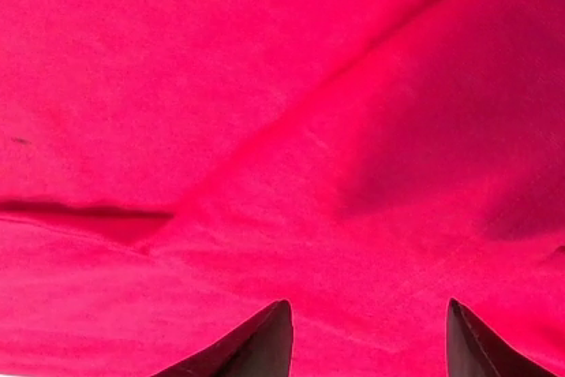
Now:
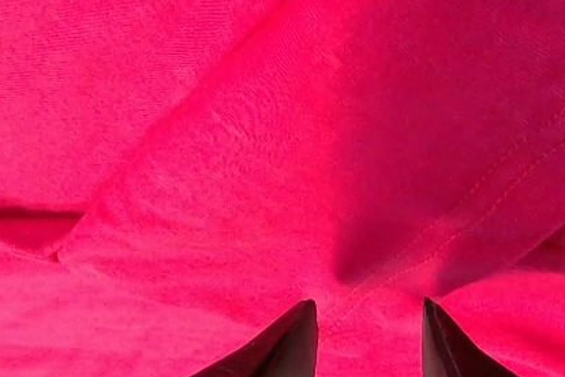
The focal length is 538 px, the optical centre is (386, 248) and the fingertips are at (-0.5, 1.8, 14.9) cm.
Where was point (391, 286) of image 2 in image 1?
[435, 287]
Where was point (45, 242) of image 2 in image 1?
[139, 237]
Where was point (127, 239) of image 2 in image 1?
[214, 235]
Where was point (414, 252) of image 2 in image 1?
[457, 256]
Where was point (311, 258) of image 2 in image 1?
[369, 258]
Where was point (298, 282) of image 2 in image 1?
[354, 278]
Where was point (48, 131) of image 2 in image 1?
[156, 142]
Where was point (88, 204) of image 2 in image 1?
[180, 205]
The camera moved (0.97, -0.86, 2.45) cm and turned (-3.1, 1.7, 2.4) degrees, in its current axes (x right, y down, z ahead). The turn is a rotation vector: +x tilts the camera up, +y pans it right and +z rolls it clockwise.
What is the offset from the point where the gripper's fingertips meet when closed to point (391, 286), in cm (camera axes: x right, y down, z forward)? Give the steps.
In image 1: (435, 287)
Lens distortion: small
Without the rotation = (435, 287) rotated by (3.1, -1.7, -2.4) degrees = (420, 256)
Shift in y = 256 - 286 = -30 px
Pixels from centre = 256 - 248 = 8 px
Depth = (focal length * move down - pixels from centre * move ahead) / shift = (538 * (-0.86) - 8 * 2.45) / (-30) = (-462.68 - 19.6) / (-30) = -482.28 / (-30) = 16.1 cm
Right of the camera = (x - centre x) * depth / focal length = (391 - 386) * 16.1 / 538 = 0.1 cm
Down from the camera = (y - centre y) * depth / focal length = (286 - 248) * 16.1 / 538 = 1.1 cm
Offset = (right, down, depth) - fingertips = (0.1, 1.1, 16.1) - (-0.5, 1.8, 14.9) = (0.6, -0.7, 1.2) cm
Is that point where the fingertips would close? maybe
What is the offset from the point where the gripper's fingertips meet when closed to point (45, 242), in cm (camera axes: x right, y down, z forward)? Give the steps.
In image 1: (139, 237)
Lens distortion: small
Without the rotation = (139, 237) rotated by (3.1, -1.7, -2.4) degrees = (118, 218)
Shift in x = 118 - 45 = 73 px
Pixels from centre = 118 - 386 = -268 px
Depth = (focal length * move right - pixels from centre * move ahead) / shift = (538 * 0.97 - (-268) * 2.45) / 73 = (521.86 - (-656.6)) / 73 = 1178.46 / 73 = 16.1 cm
Right of the camera = (x - centre x) * depth / focal length = (45 - 386) * 16.1 / 538 = -10.2 cm
Down from the camera = (y - centre y) * depth / focal length = (242 - 248) * 16.1 / 538 = -0.2 cm
Offset = (right, down, depth) - fingertips = (-10.2, -0.2, 16.1) - (-0.5, 1.8, 14.9) = (-9.7, -2.0, 1.2) cm
Is that point where the fingertips would close? no
